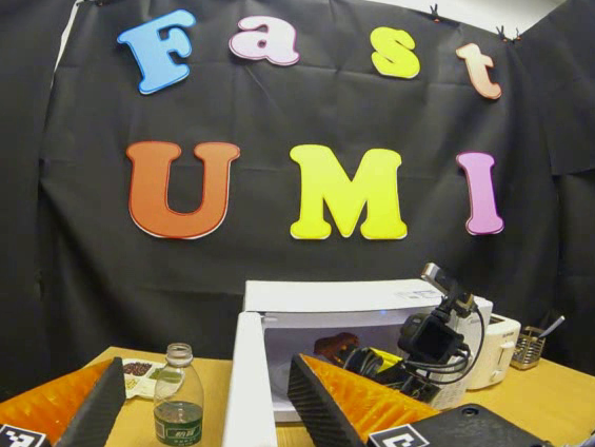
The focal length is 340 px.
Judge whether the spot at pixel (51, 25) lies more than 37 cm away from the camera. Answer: Yes
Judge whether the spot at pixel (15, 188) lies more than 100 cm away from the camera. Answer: No
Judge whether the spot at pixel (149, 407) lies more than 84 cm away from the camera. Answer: No
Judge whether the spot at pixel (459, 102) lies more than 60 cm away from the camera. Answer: Yes
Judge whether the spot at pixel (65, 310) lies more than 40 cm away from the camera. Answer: Yes
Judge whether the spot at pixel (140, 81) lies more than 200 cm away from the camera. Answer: No
